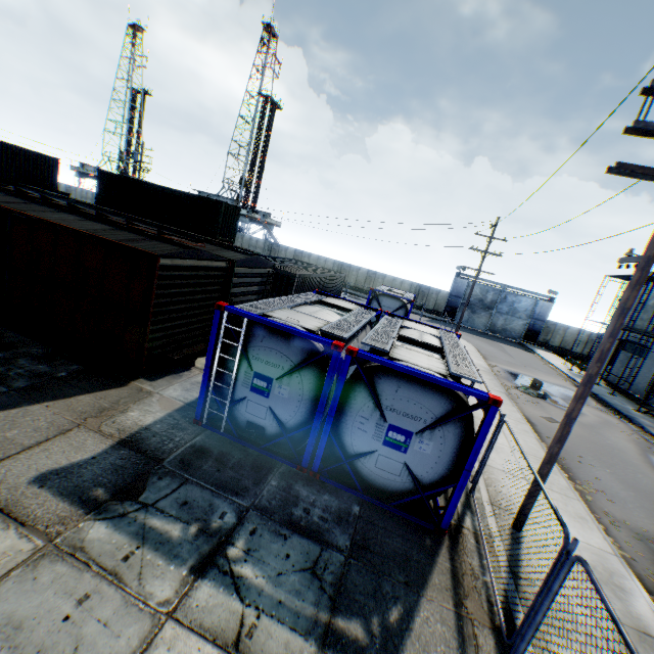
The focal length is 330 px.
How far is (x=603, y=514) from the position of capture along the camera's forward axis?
29.8ft

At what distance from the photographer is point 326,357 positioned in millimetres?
7039

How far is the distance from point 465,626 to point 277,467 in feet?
13.5

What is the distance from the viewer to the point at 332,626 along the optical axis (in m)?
4.41

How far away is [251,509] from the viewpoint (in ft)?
19.4

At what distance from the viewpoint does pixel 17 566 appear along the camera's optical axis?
13.5ft

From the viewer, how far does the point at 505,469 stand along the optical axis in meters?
9.62

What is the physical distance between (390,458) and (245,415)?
3.33m

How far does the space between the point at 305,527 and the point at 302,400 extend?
2.35m

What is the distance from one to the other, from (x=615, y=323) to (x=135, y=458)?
31.1ft

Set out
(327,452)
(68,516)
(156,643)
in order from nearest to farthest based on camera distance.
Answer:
(156,643) → (68,516) → (327,452)

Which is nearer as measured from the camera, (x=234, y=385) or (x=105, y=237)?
(x=234, y=385)

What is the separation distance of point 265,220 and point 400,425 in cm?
5838

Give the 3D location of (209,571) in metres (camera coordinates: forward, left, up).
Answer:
(4.68, 1.67, -3.50)

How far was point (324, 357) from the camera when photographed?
698 cm

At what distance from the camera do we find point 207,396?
25.6 feet

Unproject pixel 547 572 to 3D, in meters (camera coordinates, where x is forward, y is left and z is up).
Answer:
(4.25, -2.86, -3.20)

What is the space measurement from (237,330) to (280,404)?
6.23ft

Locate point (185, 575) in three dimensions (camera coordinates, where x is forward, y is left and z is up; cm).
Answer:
(454, 196, -345)

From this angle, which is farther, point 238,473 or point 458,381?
point 458,381

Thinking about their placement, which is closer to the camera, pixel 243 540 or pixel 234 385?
pixel 243 540

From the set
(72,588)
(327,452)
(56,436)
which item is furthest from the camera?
(327,452)

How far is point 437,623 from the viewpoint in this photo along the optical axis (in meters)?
4.82
